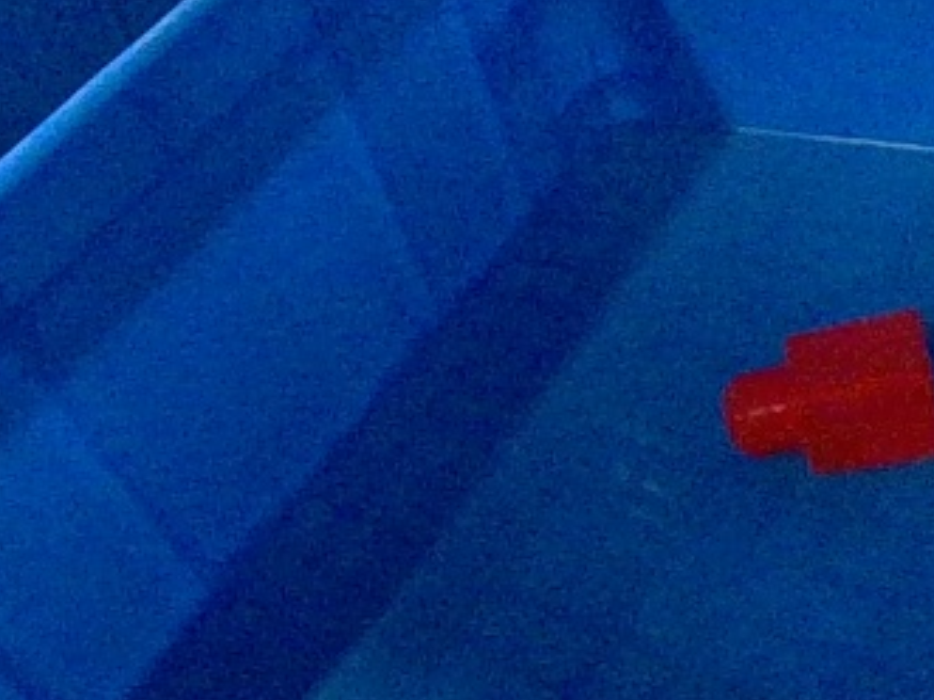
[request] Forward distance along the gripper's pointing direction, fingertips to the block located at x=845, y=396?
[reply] about 194 millimetres
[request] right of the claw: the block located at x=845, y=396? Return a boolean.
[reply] true
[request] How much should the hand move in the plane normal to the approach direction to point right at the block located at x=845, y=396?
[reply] right by 121 millimetres, down by 76 millimetres
